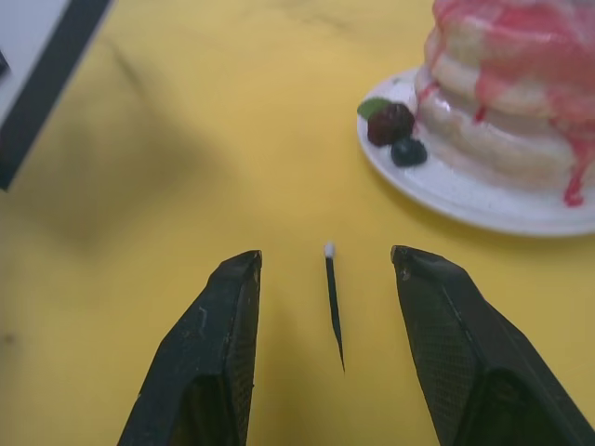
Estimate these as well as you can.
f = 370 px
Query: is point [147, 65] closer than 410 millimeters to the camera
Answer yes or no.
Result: yes
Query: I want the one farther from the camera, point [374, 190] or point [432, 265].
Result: point [374, 190]
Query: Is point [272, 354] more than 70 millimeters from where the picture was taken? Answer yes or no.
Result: yes
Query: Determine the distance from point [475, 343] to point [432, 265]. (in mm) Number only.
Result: 23
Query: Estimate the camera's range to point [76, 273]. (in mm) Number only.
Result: 133
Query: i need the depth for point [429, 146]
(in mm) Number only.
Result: 145
